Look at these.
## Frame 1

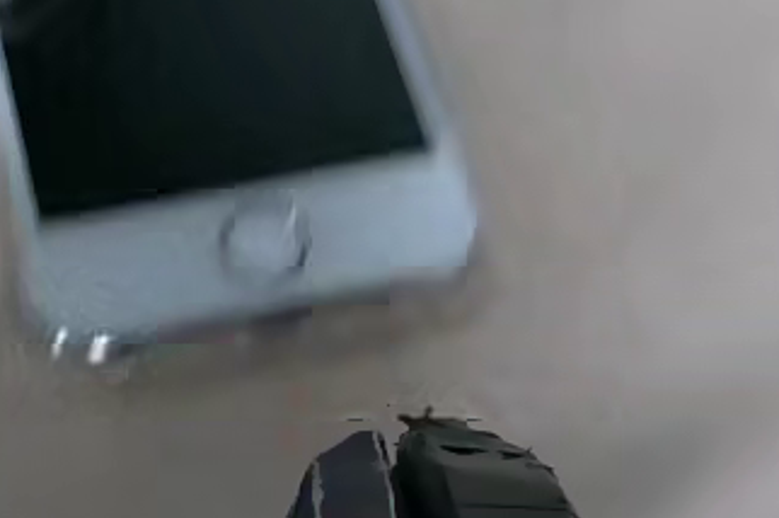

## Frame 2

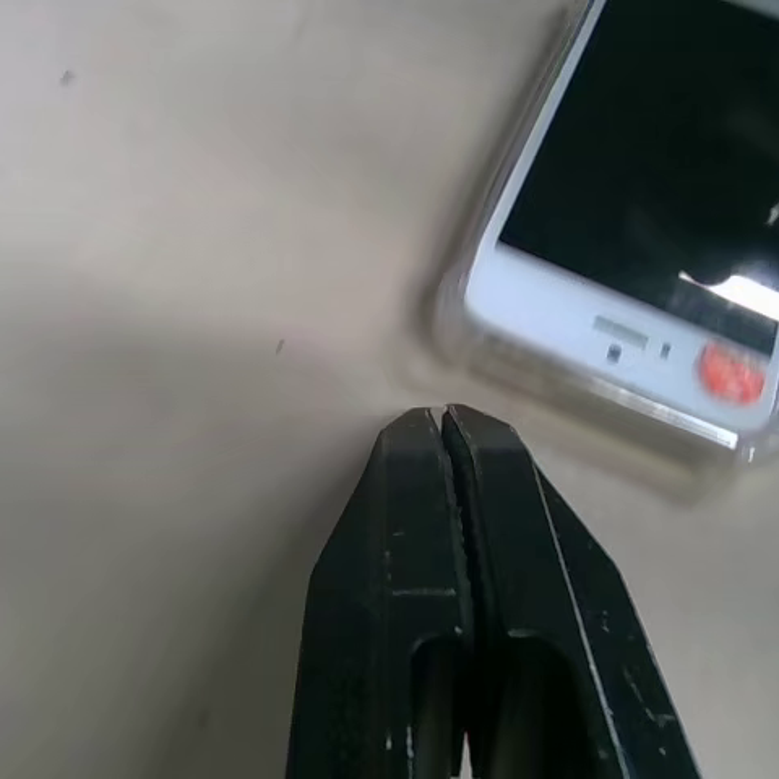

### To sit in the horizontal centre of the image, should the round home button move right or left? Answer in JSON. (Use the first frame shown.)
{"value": "right"}

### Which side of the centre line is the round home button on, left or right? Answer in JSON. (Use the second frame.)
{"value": "right"}

